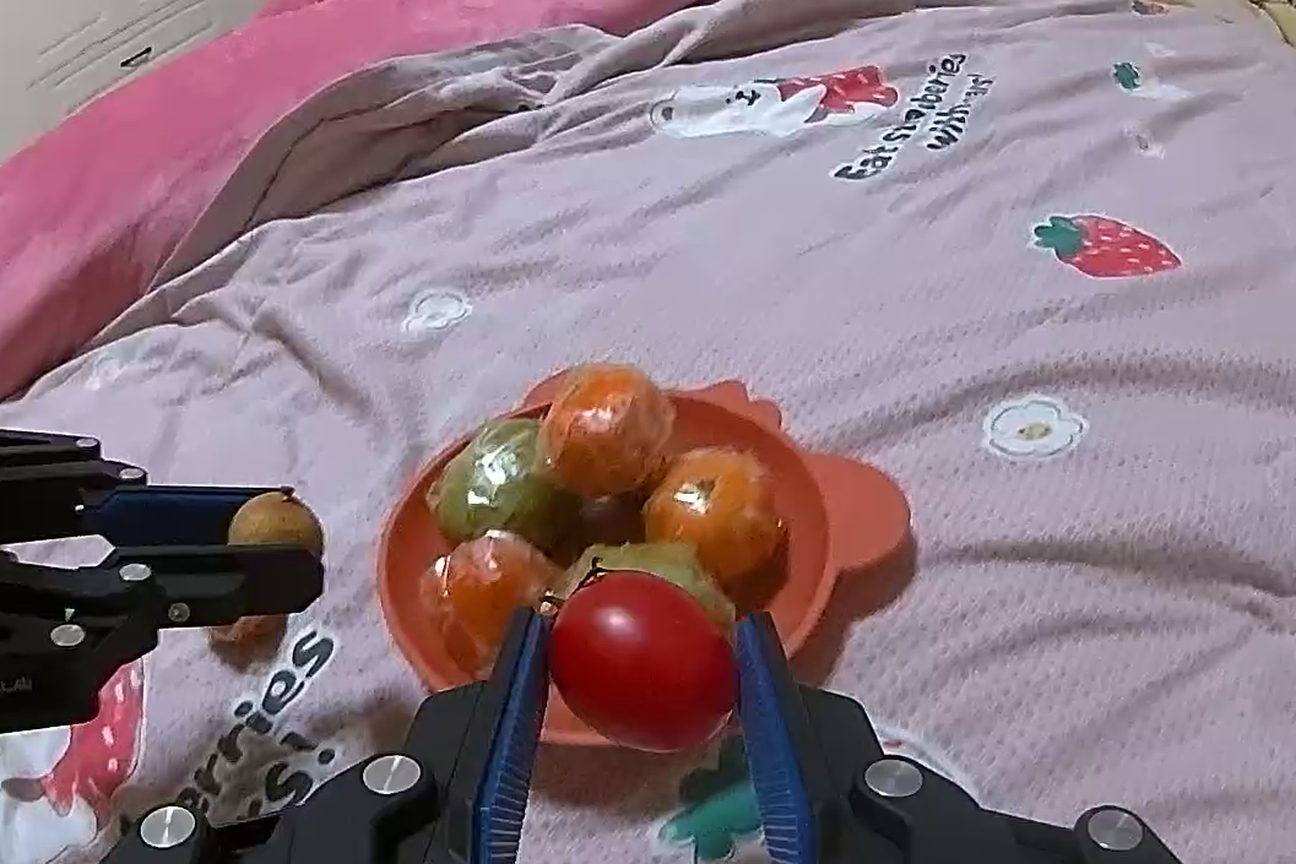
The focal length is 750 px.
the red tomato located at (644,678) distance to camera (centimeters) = 11
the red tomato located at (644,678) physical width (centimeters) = 3
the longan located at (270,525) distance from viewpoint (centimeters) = 18
